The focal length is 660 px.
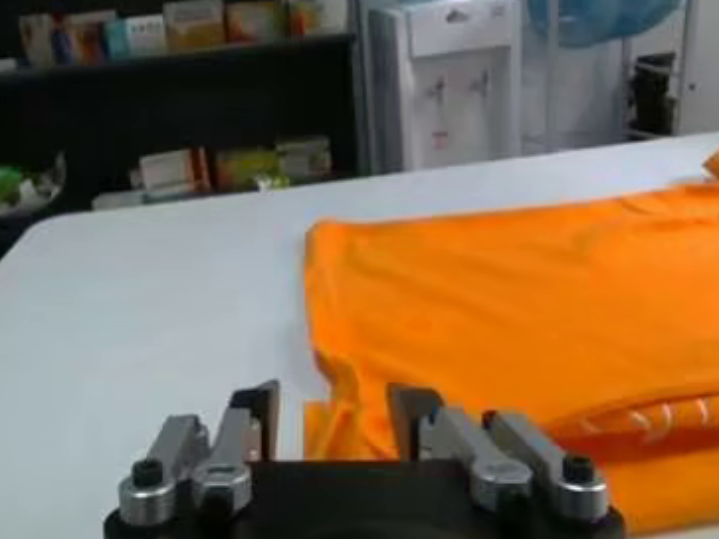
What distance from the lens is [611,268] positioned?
419mm

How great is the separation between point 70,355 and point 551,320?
10.80 inches

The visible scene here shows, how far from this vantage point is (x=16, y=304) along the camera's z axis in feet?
1.434

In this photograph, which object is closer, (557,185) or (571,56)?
(557,185)

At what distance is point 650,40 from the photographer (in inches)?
74.38

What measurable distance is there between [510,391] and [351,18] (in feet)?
4.475

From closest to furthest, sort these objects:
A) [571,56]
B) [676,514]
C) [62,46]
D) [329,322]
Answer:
1. [676,514]
2. [329,322]
3. [62,46]
4. [571,56]

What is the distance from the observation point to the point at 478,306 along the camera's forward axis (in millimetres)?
387

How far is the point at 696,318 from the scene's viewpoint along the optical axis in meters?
0.361

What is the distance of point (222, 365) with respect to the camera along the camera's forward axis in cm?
35.1

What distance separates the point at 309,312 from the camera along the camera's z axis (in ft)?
1.271

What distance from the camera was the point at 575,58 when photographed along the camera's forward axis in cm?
190.5

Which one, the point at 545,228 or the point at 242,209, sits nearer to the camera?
the point at 545,228

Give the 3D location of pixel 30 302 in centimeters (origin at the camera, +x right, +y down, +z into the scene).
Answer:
(-23.0, 2.3, 43.9)

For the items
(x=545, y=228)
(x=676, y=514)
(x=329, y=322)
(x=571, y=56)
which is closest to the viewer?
(x=676, y=514)

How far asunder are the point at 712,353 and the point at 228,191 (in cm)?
150.1

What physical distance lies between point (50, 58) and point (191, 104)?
37.7 centimetres

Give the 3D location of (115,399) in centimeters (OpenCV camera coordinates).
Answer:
(-12.6, 6.7, 32.8)

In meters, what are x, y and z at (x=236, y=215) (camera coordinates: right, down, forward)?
(-0.108, -0.048, 0.564)

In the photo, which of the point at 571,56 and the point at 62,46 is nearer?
the point at 62,46

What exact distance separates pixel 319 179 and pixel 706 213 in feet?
4.295

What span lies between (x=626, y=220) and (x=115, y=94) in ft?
5.076

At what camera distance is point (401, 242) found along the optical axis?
47.5 centimetres
